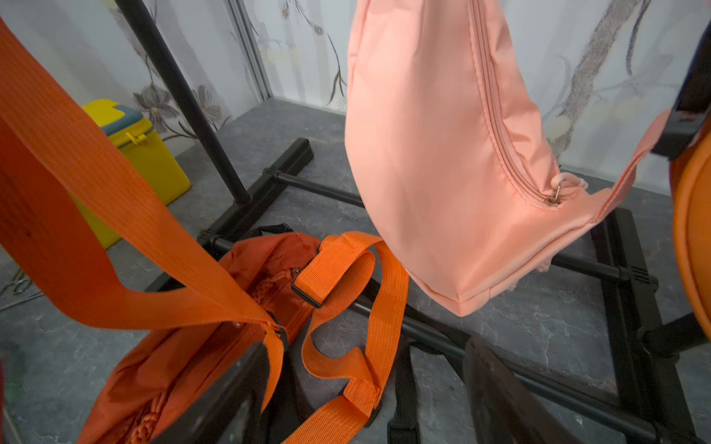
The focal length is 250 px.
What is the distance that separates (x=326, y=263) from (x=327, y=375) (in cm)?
11.2

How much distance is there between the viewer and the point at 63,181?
0.428 feet

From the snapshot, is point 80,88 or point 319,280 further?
point 80,88

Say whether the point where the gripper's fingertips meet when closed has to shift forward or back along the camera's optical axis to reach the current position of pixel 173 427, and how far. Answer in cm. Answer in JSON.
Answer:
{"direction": "back", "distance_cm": 3.6}

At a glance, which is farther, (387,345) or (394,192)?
(387,345)

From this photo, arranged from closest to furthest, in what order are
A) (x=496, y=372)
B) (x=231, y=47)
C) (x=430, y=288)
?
(x=496, y=372) < (x=430, y=288) < (x=231, y=47)

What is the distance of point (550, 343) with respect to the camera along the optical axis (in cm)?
29.4

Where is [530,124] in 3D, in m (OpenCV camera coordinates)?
(0.137, -0.068, 0.201)

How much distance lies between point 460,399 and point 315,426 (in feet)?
0.503

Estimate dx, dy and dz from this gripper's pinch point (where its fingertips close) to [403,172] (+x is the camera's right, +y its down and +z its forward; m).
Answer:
(0.033, -0.081, 0.096)

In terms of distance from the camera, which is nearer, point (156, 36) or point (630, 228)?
point (156, 36)

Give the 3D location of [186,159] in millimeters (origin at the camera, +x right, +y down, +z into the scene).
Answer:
(-427, -128, 613)

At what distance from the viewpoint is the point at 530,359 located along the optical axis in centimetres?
28.6

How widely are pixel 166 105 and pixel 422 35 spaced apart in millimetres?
718

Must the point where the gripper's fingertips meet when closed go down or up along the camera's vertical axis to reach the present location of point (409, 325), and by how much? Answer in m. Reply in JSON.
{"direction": "down", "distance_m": 0.067}

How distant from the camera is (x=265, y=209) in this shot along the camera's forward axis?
1.534ft

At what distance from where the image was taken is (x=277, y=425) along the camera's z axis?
261 millimetres

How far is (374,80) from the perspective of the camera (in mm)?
178

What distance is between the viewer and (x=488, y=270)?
21.3 cm

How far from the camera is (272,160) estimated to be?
0.580 m

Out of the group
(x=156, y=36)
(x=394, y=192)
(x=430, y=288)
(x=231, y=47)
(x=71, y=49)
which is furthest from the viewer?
(x=231, y=47)

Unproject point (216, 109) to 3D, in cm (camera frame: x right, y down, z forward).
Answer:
(-42.1, -28.8, 72.7)

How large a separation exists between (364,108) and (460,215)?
0.115m

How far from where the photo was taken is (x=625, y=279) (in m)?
0.307

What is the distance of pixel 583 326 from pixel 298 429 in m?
0.343

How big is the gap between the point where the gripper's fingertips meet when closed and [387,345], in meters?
0.206

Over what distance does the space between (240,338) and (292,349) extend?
0.206 ft
